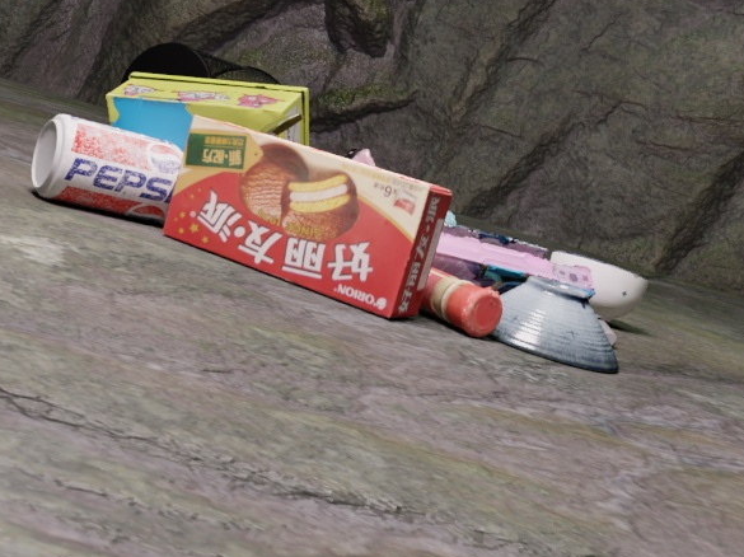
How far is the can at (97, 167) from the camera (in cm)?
108.4
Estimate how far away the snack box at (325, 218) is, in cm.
100.3
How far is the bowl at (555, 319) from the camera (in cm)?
102.9
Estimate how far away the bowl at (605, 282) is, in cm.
137.2
